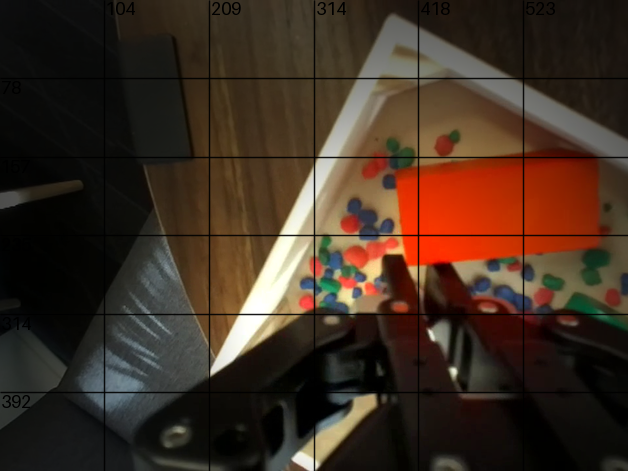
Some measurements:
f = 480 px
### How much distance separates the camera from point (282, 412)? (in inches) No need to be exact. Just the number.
4

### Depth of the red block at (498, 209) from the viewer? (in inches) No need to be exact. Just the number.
6

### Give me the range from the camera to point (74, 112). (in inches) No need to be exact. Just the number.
55

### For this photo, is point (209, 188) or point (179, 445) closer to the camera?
point (179, 445)

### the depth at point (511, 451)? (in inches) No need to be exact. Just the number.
3

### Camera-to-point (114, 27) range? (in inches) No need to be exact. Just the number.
51

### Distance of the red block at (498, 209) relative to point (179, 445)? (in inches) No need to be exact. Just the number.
4

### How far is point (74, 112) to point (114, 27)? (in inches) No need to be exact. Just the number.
11

